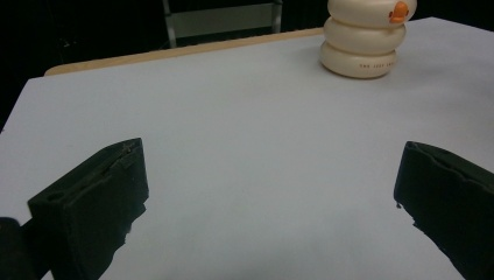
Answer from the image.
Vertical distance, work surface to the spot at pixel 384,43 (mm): 49
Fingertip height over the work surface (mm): 75
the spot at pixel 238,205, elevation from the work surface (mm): 0
